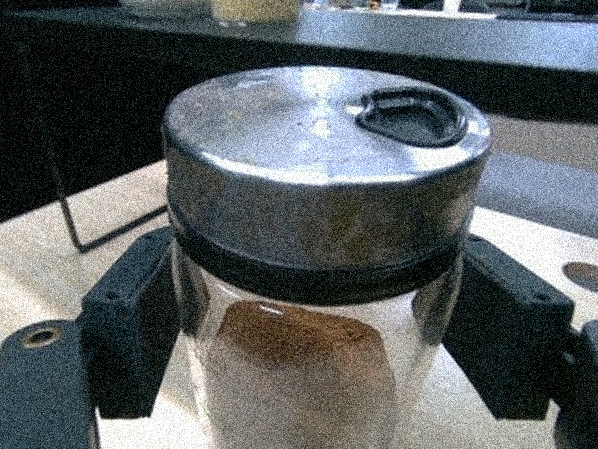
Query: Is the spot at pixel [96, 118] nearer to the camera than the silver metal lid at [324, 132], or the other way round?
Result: silver metal lid at [324, 132]
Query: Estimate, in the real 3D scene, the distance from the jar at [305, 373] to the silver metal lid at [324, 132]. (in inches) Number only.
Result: 1.3
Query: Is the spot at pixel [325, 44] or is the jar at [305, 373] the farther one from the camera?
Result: spot at pixel [325, 44]
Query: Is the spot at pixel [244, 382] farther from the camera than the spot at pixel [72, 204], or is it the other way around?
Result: spot at pixel [72, 204]
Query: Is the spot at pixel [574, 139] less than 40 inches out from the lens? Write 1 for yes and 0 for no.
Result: 0
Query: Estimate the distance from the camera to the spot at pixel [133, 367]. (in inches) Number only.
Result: 2.6
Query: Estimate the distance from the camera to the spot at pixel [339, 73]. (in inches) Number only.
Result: 2.9
